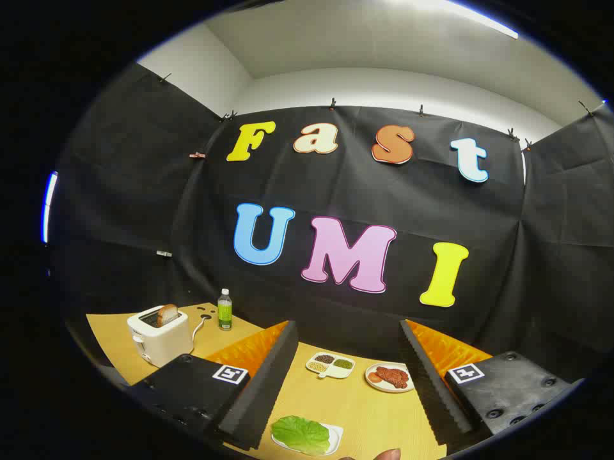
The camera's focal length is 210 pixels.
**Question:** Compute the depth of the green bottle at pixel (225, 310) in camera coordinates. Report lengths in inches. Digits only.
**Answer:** 29.5

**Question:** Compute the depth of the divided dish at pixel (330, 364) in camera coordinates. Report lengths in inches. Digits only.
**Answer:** 22.3

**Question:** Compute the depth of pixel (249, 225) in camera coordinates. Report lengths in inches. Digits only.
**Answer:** 38.8

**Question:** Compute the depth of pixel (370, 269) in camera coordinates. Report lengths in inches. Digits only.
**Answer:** 29.8

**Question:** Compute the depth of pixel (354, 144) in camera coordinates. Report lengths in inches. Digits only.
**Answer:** 34.2

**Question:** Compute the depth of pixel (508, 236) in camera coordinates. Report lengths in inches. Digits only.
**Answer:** 22.2

